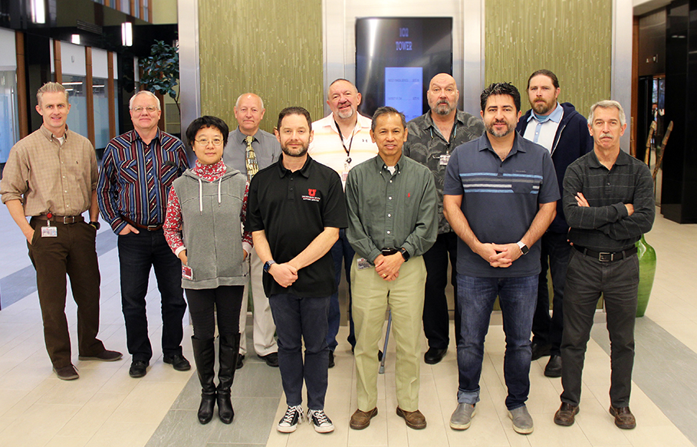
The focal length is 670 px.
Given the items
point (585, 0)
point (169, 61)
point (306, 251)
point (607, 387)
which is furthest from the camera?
point (169, 61)

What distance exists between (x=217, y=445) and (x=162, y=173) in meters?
1.58

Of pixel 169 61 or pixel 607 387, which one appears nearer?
pixel 607 387

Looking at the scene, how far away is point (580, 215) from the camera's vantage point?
3.25 metres

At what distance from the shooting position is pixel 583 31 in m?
4.92

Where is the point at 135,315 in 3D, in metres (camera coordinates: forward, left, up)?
(4.13, 1.31, -0.56)

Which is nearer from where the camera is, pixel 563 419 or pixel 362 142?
pixel 563 419

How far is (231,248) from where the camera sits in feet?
11.0

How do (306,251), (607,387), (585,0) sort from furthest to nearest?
(585,0) > (607,387) > (306,251)

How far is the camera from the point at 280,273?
125 inches

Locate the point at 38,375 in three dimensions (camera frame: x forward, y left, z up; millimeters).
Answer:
(4146, 1912, -937)

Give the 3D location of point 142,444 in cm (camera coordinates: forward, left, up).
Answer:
(324, 99, -107)

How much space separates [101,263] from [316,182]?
16.2 feet

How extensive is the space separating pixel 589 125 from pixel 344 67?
7.29 feet

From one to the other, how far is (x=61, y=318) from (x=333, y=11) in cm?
285

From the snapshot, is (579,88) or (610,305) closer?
(610,305)

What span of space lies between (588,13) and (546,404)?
287 cm

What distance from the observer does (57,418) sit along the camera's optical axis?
11.6 ft

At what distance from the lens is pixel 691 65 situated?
9.71 meters

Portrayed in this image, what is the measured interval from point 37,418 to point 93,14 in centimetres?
1346

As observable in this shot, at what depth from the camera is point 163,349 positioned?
426 cm

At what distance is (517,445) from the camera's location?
3.21 metres

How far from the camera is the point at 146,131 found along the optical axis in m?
3.92
